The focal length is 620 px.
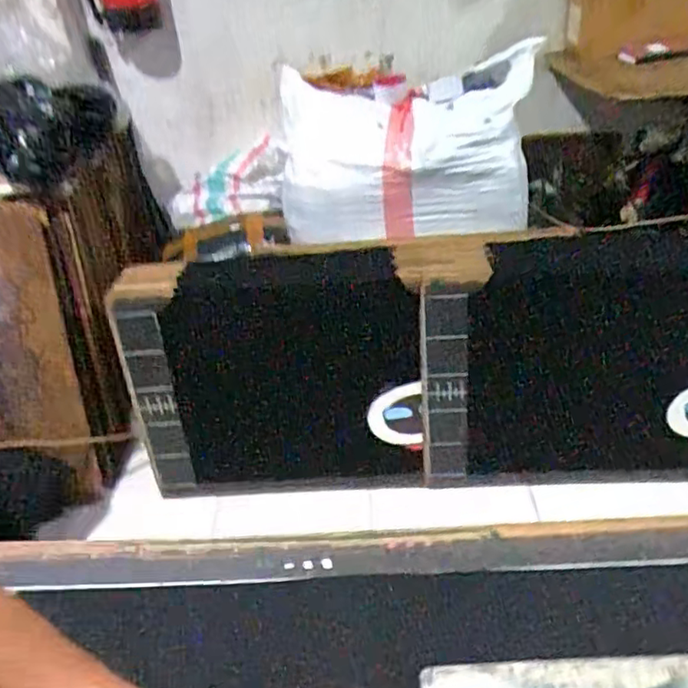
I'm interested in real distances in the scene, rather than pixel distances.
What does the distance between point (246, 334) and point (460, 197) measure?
0.601 meters

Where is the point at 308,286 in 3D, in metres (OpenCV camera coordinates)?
(-0.086, -0.139, 1.484)

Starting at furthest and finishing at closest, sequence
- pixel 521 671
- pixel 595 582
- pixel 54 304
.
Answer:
pixel 54 304 → pixel 595 582 → pixel 521 671

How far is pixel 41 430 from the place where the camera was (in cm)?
165.3

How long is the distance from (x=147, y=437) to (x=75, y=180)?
0.774 meters

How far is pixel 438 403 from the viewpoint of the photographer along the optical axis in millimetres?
1531

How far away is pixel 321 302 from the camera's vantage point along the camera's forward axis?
1.480 meters

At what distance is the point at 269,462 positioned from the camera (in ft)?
5.420

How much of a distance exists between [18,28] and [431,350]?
4.719ft

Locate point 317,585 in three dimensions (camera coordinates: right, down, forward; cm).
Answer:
(-2.4, 21.5, 55.0)

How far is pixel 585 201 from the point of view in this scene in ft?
6.467

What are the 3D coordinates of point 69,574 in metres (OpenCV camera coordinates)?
(-0.249, 0.209, 0.560)

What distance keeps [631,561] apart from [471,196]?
1.038 meters

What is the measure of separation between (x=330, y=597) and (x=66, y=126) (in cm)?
156.1

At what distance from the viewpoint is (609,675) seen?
0.425m

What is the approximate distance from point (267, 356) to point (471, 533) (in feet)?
3.338

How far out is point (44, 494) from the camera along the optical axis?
1693 millimetres

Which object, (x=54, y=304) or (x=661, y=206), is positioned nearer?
(x=54, y=304)

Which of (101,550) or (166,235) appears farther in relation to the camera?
(166,235)

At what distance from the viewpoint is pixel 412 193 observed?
142.0 cm

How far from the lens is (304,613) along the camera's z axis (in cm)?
54.3

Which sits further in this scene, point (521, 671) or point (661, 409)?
point (661, 409)

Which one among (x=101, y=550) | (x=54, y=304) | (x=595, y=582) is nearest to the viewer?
(x=595, y=582)
